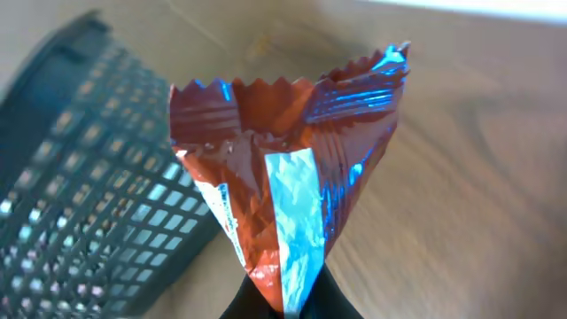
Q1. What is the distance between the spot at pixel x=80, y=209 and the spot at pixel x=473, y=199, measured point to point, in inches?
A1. around 14.9 inches

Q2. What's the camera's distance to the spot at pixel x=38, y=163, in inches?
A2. around 10.7 inches

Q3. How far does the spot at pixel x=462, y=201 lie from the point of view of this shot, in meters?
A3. around 0.215 meters

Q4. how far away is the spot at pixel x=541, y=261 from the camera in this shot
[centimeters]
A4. around 17.1 centimeters

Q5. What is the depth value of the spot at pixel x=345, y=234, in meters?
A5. around 0.274 meters

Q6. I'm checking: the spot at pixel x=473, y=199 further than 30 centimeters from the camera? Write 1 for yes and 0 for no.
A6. 0

